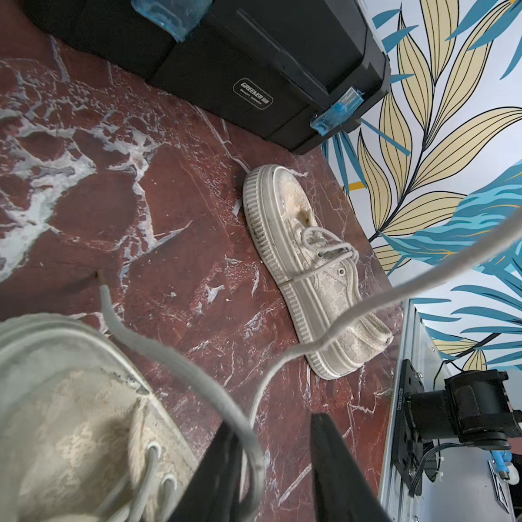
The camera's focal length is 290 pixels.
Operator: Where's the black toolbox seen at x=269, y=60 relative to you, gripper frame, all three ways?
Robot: You'd move 0.6 centimetres to the left, 12.3 centimetres up and 28.7 centimetres forward.
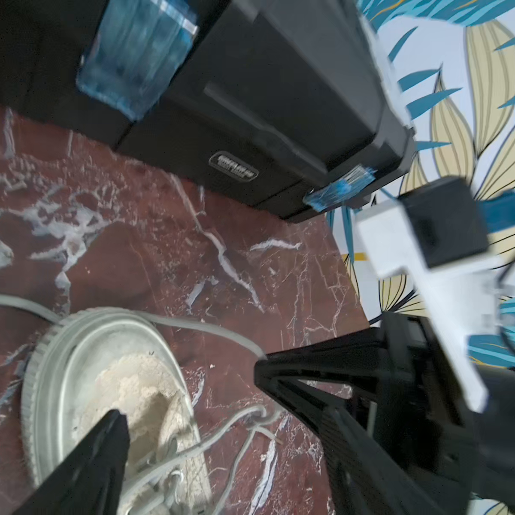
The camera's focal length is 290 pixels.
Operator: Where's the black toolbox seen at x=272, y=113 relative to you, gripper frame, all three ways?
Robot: You'd move 3.9 centimetres to the right, 7.9 centimetres up and 19.4 centimetres forward.
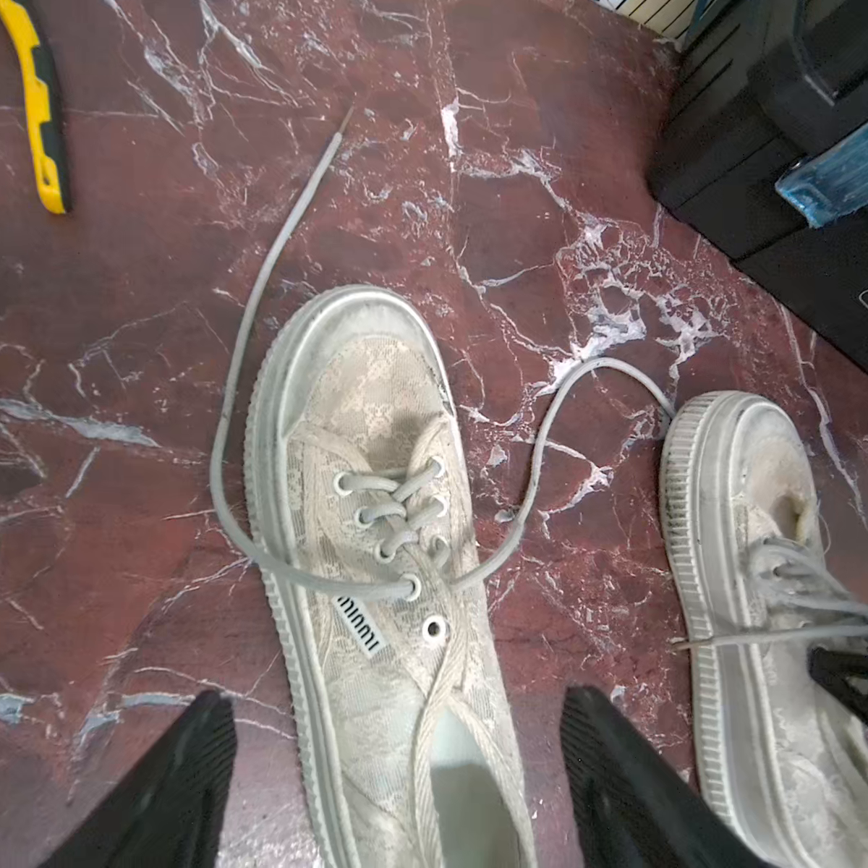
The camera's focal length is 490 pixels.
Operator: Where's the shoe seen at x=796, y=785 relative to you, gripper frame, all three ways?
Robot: You'd move 20.6 centimetres to the right, 17.6 centimetres down and 8.4 centimetres forward.
